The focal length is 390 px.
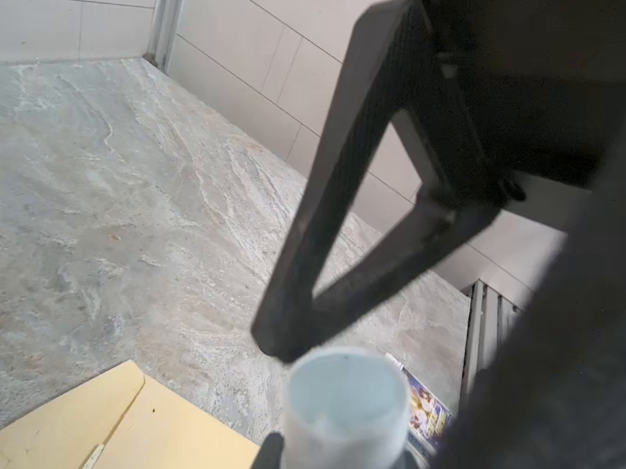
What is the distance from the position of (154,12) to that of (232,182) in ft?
1.285

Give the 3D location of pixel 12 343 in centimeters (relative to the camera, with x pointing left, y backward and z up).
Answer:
(22.3, -29.6, -7.5)

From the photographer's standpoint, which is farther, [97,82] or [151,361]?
[97,82]

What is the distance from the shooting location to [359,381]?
0.069 meters

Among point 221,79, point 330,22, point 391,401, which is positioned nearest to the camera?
point 391,401

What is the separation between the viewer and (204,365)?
13.64 inches

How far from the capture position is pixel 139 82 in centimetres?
64.9

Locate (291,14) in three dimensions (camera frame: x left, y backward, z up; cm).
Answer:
(3.6, -65.7, 34.7)

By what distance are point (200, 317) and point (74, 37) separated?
1.699ft

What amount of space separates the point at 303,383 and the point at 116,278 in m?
0.354

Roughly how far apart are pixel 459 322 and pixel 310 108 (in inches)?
16.78

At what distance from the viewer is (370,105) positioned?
8.7cm

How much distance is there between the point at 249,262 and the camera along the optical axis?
46.1 cm

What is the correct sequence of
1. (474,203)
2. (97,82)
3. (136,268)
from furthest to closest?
(97,82) > (136,268) > (474,203)

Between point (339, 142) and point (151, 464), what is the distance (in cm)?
28.2

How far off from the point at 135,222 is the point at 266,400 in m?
0.230

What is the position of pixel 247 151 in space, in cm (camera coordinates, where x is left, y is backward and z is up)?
(10.8, -64.2, 12.6)

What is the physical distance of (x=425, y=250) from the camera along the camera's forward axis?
4.36 inches

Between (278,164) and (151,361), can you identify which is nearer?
(151,361)

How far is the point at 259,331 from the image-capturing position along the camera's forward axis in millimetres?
93

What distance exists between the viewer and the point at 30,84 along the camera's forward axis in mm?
526

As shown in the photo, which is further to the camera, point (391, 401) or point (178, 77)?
point (178, 77)

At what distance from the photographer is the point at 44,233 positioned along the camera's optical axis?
37.3 cm
